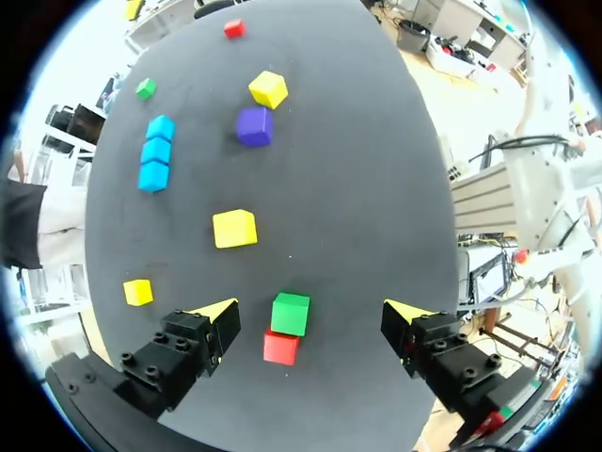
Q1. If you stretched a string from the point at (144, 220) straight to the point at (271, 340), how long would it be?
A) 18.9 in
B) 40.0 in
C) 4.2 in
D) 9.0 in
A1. D)

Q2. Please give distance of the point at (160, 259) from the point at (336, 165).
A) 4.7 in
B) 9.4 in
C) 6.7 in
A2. B)

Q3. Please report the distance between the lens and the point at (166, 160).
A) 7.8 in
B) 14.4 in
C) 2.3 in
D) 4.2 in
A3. A)

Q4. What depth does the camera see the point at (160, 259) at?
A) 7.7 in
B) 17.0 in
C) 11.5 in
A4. A)

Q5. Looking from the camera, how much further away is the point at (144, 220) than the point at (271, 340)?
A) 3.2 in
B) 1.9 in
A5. B)

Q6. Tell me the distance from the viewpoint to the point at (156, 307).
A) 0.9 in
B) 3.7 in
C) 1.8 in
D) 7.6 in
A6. D)

